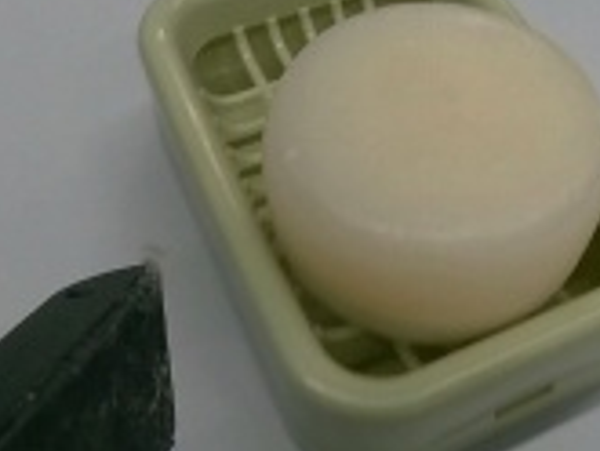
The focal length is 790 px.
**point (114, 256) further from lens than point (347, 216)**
yes

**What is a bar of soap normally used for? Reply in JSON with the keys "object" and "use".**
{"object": "bar of soap", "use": "washing hands and body"}

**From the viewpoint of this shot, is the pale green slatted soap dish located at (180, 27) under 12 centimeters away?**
no

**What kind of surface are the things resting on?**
They are on a plain, pale grey or white surface.

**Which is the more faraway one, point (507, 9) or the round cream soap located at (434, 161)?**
point (507, 9)

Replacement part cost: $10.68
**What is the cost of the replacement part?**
It costs $10.68.

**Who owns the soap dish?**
The photo can't show who owns it, so I can't tell.

